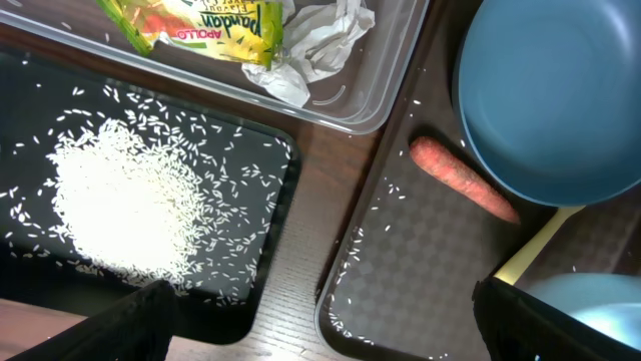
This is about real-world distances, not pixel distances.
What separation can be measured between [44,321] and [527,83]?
490 mm

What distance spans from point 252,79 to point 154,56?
3.39 inches

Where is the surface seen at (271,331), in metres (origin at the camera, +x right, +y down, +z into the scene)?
(-0.050, 0.147, 0.317)

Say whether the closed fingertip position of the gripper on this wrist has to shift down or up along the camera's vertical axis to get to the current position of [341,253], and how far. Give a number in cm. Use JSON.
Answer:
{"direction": "down", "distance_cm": 3.4}

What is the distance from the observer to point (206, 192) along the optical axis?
0.932 ft

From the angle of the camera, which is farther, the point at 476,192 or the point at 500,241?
the point at 500,241

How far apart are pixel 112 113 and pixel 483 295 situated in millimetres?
293

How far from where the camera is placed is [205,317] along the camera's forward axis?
29.8 centimetres

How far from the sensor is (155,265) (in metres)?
0.292

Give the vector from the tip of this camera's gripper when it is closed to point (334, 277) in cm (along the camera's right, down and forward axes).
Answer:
(1.2, 5.8, 21.4)

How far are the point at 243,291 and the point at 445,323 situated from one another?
0.205 metres

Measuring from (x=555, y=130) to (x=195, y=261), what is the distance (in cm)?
35.3

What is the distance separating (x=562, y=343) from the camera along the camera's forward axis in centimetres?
6.1

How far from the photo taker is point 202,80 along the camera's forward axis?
0.883ft

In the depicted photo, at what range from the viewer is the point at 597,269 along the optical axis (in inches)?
13.15

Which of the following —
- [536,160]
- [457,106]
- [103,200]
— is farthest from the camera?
[536,160]

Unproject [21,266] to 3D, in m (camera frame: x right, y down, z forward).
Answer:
(-0.262, 0.074, 0.280)

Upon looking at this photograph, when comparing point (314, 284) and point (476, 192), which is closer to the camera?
point (476, 192)

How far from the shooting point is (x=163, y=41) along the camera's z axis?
25.8 cm

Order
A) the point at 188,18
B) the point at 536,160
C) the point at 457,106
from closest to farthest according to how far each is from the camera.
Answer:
the point at 188,18, the point at 457,106, the point at 536,160

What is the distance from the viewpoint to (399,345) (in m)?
0.330

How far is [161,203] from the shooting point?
0.925 ft

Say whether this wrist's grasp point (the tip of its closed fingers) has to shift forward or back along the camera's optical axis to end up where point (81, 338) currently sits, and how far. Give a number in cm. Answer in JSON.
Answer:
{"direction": "back", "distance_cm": 3.3}

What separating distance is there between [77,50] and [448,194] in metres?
0.338

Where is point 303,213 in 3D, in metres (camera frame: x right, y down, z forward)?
(-0.017, 0.029, 0.298)

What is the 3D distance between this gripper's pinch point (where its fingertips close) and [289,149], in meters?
0.201
